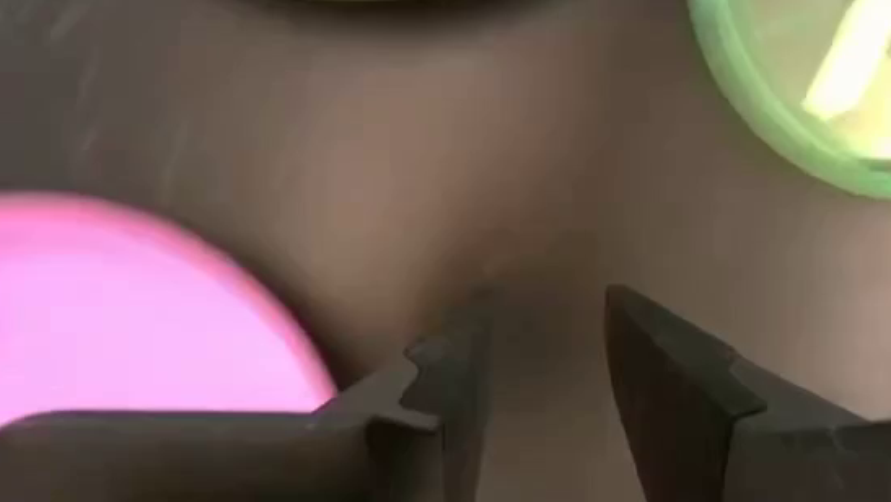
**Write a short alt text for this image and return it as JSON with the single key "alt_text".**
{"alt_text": "Dark gripper fingers above a brown surface, between a pink round object and a green-rimmed dish"}

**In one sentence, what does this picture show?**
A blurry close view from a robot's wrist or hand-held gripper shows two dark gripper fingers over a brownish surface, with part of a bright pink round object on the left and part of a pale green round dish at the upper right.

**What's the sideways correction so the jaws line up with the green dish at (860,52)? Use m. Reply in plain English.**
Laterally, the green dish at (860,52) lies away from the gripper tips by 0.135 metres right.

**Give me the side offset to the pink dish at (121,307), measured from the fingertips. Use m. Reply in plain English.**
Compared with the fingertips, the pink dish at (121,307) sits off to the side by 0.132 metres left.

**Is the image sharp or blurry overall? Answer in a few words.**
Blurry overall

